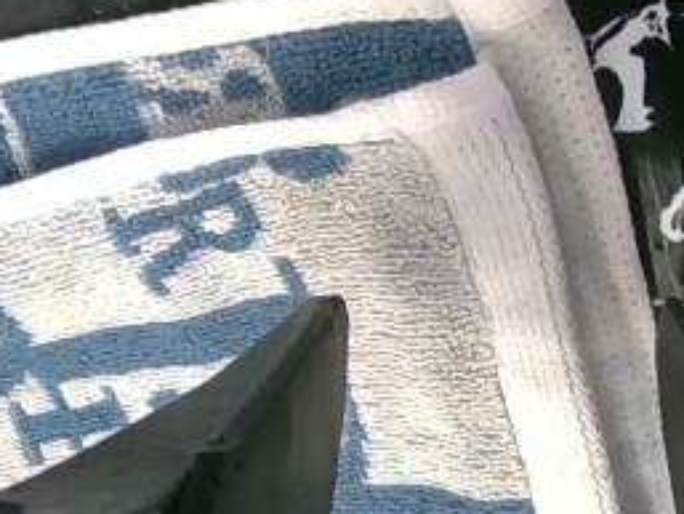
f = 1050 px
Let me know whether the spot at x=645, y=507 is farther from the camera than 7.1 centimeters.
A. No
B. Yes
B. Yes
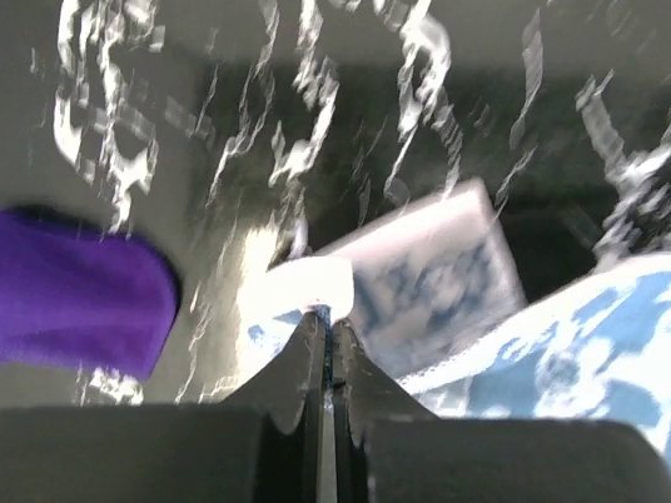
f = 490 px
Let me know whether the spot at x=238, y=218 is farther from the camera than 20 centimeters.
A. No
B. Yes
B. Yes
